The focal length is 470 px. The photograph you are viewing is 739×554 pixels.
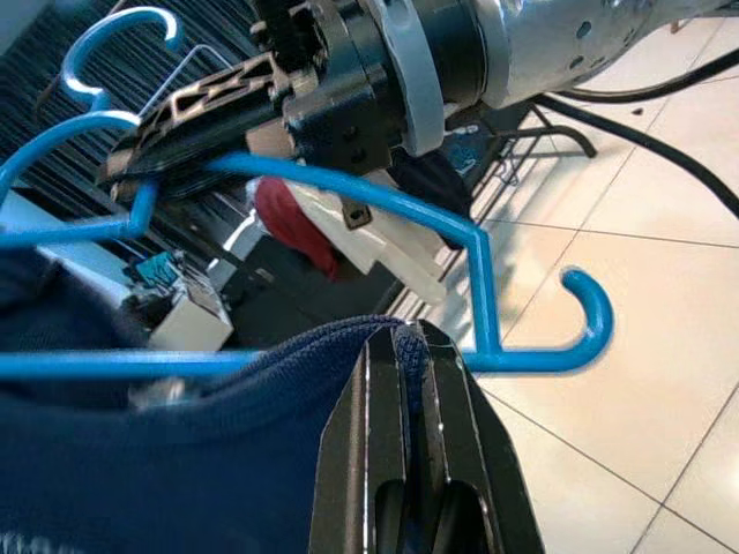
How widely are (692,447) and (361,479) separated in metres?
1.036

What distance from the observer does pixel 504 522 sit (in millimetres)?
61

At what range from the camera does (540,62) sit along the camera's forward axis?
17.1 cm

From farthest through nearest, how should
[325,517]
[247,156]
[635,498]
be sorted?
[635,498] > [247,156] > [325,517]

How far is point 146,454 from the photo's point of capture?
0.448 feet

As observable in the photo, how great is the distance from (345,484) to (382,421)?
12 millimetres

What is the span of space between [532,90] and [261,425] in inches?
6.28

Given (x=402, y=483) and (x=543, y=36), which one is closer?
(x=402, y=483)

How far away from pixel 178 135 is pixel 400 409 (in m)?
0.126

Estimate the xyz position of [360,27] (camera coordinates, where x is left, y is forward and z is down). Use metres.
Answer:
(0.004, 0.155, -0.082)

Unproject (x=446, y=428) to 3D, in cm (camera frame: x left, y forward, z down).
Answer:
(-1.1, 7.3, 2.4)

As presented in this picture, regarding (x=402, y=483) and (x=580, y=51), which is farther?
(x=580, y=51)

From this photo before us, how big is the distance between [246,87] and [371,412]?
131 millimetres

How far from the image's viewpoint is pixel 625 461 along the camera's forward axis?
91.1cm

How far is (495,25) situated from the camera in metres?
0.159

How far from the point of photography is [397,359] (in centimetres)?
9.0

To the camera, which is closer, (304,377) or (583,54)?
(304,377)

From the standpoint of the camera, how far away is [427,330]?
101 millimetres

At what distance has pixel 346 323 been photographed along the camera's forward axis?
0.112 metres

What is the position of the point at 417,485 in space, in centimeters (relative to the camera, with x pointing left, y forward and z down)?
(-0.7, 7.4, 3.3)

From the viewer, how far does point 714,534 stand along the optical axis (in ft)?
2.588

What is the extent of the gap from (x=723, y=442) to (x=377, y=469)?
1.037 m

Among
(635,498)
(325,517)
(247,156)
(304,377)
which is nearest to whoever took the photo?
(325,517)
